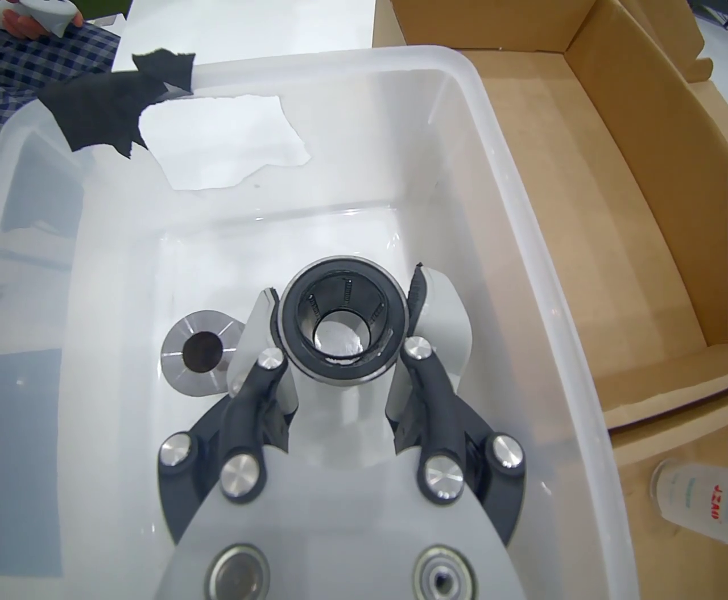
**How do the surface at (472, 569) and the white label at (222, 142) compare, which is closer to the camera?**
Going with the surface at (472, 569).

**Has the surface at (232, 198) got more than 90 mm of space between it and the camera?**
yes

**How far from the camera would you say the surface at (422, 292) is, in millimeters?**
Its depth is about 106 mm.

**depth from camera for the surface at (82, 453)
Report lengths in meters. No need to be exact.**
0.15 m or so.

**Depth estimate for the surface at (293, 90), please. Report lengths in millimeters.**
Somewhere near 113 mm.

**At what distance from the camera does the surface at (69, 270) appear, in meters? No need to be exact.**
0.14 m.

